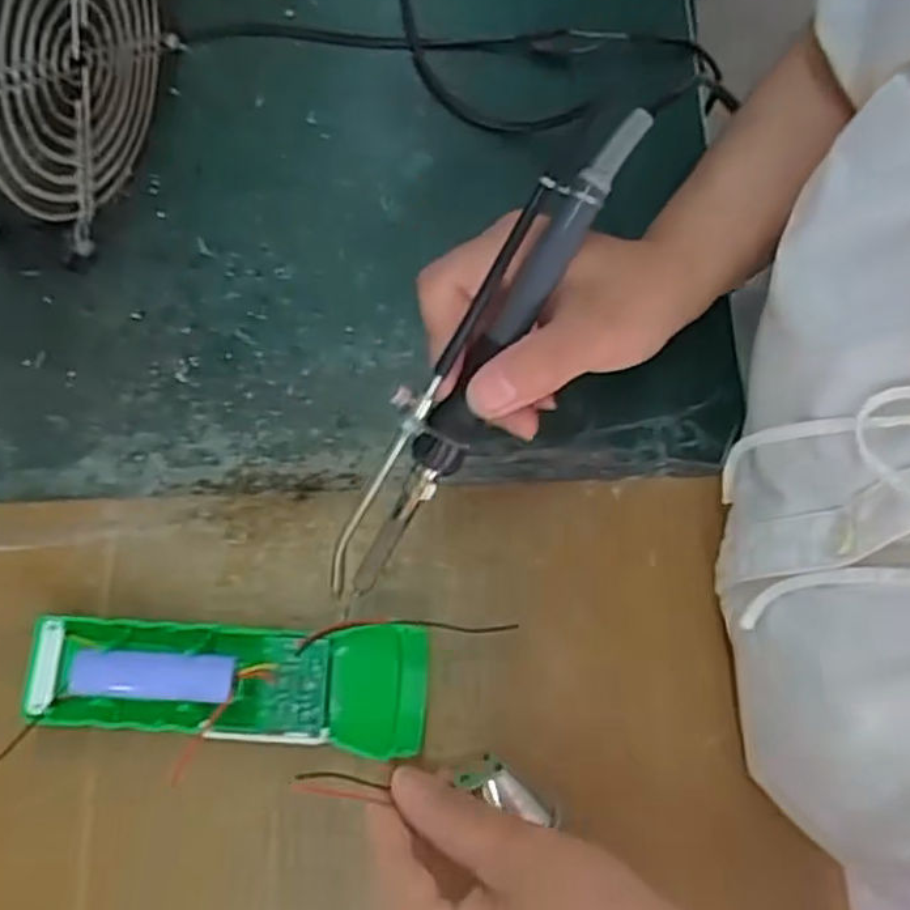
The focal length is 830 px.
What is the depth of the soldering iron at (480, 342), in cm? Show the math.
Edge pixels: (633, 106), (348, 609)
Actual size across the view ≈ 20.3 cm
Size in the image = √((633 − 348)² + (609 − 106)²) = 578 px
Depth = focal length × actual size ÷ size in the image = 830 × 20.3 ÷ 578 = 29.2 cm
